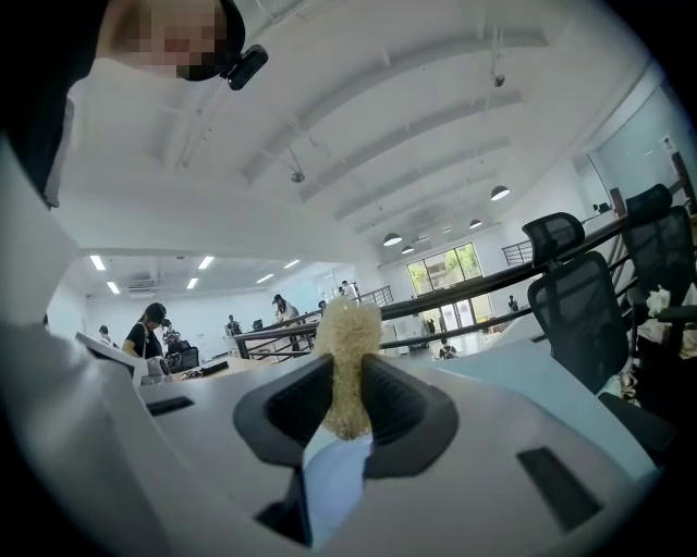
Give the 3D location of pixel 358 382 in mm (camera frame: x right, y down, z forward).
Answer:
(8, 76, 96)

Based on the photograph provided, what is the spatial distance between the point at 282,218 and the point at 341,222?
249.7 cm

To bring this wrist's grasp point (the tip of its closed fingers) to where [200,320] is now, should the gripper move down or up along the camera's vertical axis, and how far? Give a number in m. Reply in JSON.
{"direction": "down", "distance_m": 1.601}

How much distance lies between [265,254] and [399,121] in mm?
3501

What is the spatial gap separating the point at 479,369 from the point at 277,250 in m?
3.183

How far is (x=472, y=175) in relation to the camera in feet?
13.246

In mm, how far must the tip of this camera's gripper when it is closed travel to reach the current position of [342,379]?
24

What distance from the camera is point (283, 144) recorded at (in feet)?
6.665

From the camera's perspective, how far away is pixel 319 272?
6186 millimetres

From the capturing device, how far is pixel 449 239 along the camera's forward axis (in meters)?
6.085

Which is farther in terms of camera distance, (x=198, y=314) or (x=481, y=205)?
(x=481, y=205)

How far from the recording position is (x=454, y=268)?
6222mm

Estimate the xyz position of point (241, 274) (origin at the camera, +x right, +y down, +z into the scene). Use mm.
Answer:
(-4013, 216, 5556)

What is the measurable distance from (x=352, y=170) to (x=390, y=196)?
188.6 centimetres

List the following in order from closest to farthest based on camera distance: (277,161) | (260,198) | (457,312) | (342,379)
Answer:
1. (342,379)
2. (277,161)
3. (260,198)
4. (457,312)

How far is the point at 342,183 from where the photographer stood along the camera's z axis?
3747 millimetres

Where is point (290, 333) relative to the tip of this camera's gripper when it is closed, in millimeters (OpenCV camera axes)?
(-478, 503, 1196)

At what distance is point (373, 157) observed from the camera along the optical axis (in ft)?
9.697

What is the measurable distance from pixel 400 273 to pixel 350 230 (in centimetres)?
317.9

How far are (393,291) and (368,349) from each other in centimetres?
780.1

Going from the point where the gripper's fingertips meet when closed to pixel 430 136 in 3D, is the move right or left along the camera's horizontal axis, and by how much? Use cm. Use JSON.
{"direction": "right", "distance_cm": 181.6}

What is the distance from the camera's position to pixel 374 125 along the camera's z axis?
7.687 feet

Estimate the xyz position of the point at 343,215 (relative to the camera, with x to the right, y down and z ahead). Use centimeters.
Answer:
(-9.2, -169.4, 501.0)

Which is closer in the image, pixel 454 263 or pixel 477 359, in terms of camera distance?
pixel 477 359

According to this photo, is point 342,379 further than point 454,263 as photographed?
No

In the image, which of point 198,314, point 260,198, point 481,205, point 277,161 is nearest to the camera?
point 277,161

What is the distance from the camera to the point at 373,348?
102 mm
